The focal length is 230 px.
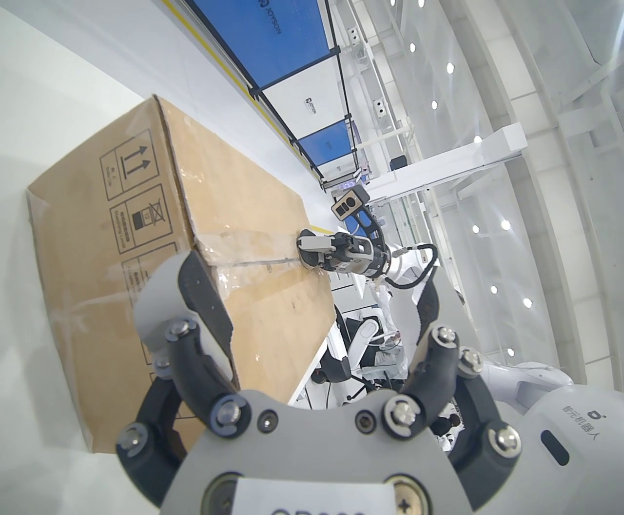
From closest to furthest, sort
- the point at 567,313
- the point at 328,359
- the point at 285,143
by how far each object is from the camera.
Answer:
the point at 328,359
the point at 285,143
the point at 567,313

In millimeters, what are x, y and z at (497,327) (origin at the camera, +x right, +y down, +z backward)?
(4542, 1735, -5606)

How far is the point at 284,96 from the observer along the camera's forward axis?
2.855 metres

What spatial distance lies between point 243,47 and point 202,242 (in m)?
2.839

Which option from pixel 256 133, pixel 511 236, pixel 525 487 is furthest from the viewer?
pixel 511 236

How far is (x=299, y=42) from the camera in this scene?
7.233ft

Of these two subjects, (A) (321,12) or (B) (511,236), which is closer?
(A) (321,12)

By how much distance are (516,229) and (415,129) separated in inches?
131.33

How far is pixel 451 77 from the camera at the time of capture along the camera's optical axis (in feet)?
16.025

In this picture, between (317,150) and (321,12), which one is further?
(317,150)

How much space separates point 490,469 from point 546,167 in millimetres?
6074

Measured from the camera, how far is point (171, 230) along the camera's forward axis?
5.62 inches

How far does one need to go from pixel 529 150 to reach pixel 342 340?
5.075 meters

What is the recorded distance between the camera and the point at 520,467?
1.129 feet

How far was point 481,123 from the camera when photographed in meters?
4.671

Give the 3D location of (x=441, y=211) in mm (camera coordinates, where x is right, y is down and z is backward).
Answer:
(3485, -1267, -6353)

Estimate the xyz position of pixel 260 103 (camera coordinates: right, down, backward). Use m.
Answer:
(-0.683, -1.903, -2.809)

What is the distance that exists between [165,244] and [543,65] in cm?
634.2

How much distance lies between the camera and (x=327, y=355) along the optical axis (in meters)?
1.927

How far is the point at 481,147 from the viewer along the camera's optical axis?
178.51 inches

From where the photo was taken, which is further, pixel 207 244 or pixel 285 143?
pixel 285 143

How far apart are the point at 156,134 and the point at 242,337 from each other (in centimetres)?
14.7

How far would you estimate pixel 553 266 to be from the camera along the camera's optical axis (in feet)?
14.104
